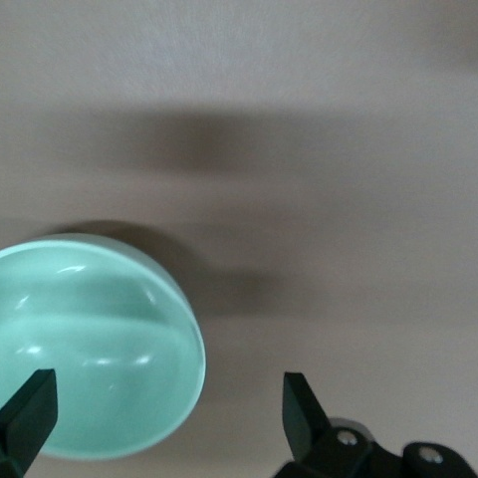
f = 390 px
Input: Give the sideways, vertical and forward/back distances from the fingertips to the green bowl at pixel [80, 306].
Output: 6.1 centimeters to the left; 1.1 centimeters up; 7.4 centimeters forward
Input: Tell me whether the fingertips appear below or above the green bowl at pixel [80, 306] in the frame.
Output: below
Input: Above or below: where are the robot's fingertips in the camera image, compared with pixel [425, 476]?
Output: above
